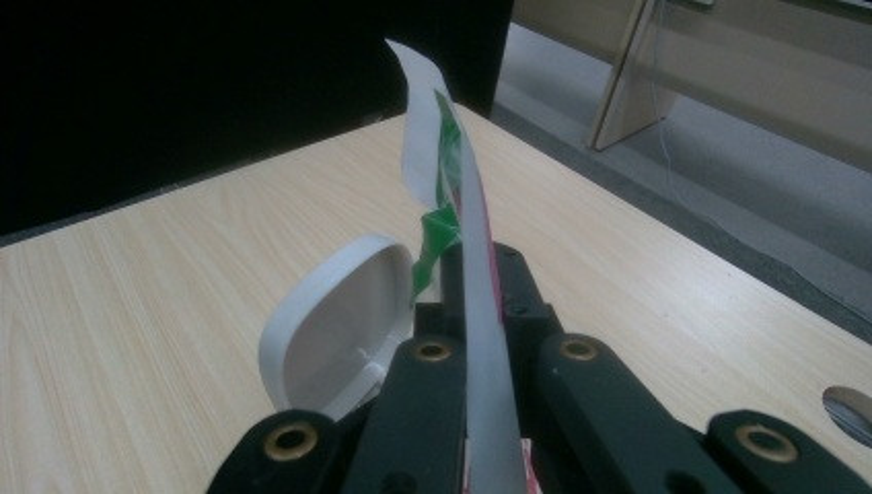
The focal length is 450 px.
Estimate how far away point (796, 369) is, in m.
0.352
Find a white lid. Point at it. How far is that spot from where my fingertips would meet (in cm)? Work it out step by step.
Where the fingertips would meet: pixel (470, 273), depth ≈ 11.2 cm
White lid: pixel (338, 328), depth ≈ 16.9 cm
Forward = object depth - fingertip depth = 16.9 - 11.2 = 5.7 cm
Right of the fingertips ≈ -4.5 cm
Down from the fingertips ≈ 2.4 cm
Straight-line distance = sqrt(forward^2 + right^2 + down^2) = sqrt(5.7^2 + (-4.5)^2 + 2.4^2) = 7.6 cm
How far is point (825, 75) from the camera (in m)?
1.188
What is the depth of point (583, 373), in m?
0.064
